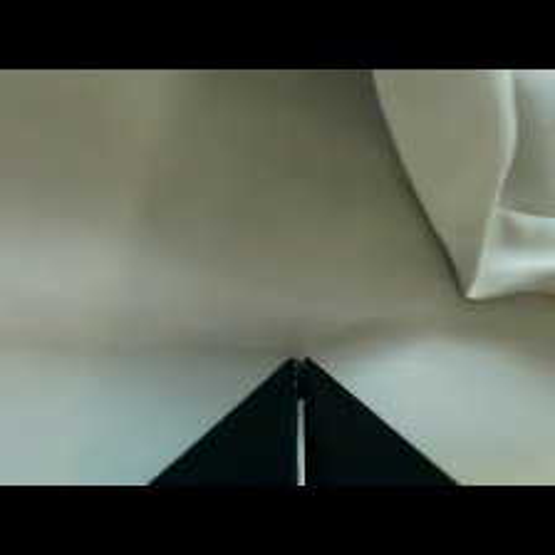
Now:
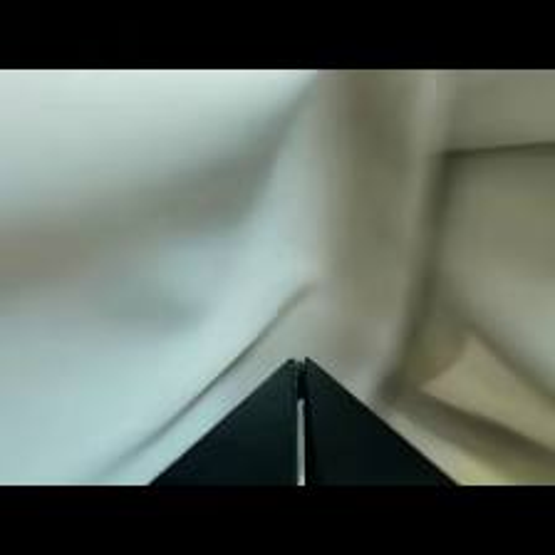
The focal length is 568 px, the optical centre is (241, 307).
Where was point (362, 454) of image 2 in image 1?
on the gripper
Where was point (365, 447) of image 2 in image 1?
on the gripper
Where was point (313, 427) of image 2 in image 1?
on the gripper
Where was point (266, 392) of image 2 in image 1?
on the gripper
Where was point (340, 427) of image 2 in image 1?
on the gripper
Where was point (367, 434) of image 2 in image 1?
on the gripper
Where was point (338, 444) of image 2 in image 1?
on the gripper
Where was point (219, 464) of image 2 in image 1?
on the gripper
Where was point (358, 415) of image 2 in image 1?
on the gripper
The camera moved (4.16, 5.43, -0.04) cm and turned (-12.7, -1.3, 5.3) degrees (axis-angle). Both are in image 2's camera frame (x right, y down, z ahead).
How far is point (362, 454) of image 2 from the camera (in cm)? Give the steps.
In image 1: it moves with the camera, so can't triangulate
Depth by eye ≈ 10.8 cm
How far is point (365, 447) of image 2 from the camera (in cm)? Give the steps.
In image 1: it moves with the camera, so can't triangulate
Depth by eye ≈ 11.1 cm
